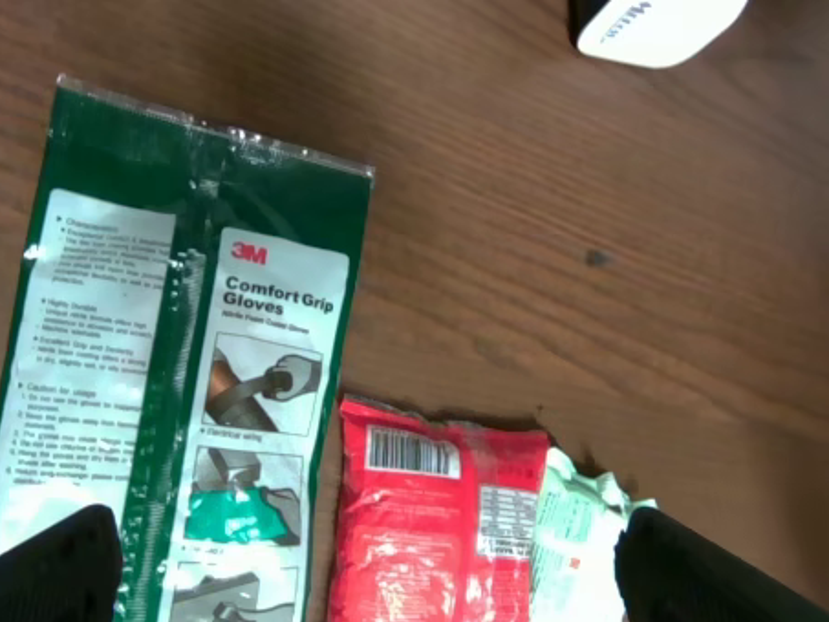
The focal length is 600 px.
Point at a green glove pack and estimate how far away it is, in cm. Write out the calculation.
Location: (191, 249)
Edge pixels: (7, 351), (329, 412)
Apparent size = sqrt((329 - 7)**2 + (412 - 351)**2) = 328 px
Real size ~ 13.2 cm
Depth = focal length * real size / apparent size = 600 * 13.2 / 328 = 24.1 cm
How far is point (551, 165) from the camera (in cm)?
34.7
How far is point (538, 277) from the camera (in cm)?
33.6
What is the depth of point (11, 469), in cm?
22.3
